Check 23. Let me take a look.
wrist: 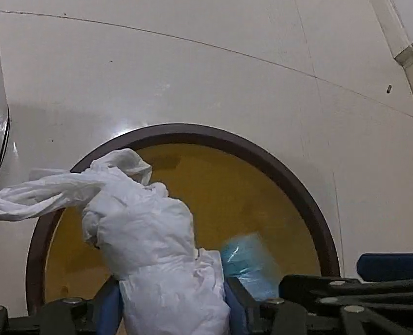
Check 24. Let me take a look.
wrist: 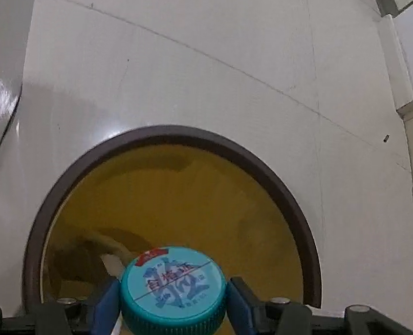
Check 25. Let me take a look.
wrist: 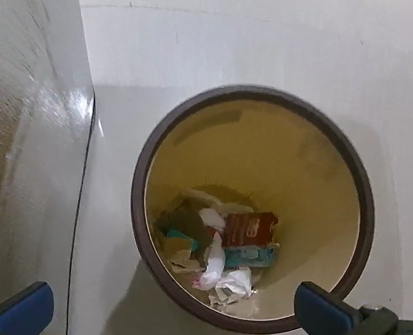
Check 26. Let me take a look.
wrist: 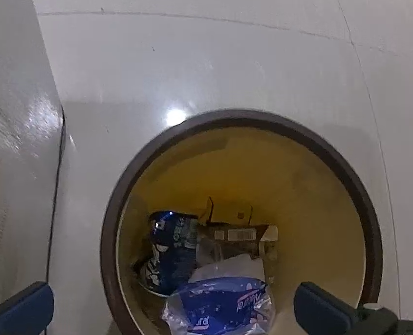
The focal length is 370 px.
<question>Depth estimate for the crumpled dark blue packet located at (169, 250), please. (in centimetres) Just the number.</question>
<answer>42.2</answer>
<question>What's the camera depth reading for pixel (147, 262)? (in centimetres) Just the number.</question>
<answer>42.2</answer>
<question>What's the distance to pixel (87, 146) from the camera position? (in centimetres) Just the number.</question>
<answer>55.3</answer>
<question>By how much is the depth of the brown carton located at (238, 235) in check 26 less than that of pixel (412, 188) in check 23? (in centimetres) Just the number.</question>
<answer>33.3</answer>
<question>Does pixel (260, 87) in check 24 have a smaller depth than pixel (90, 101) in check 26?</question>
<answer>no</answer>
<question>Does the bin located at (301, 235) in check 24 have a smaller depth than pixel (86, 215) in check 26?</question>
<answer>yes</answer>
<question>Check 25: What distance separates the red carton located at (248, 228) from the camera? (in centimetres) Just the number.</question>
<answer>52.0</answer>
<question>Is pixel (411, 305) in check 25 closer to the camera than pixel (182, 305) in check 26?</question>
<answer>no</answer>
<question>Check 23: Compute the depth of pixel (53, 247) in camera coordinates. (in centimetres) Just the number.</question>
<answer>22.7</answer>
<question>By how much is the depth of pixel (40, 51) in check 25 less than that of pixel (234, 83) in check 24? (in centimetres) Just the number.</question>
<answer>48.0</answer>
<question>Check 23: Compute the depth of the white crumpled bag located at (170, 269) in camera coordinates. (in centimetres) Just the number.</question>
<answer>12.1</answer>
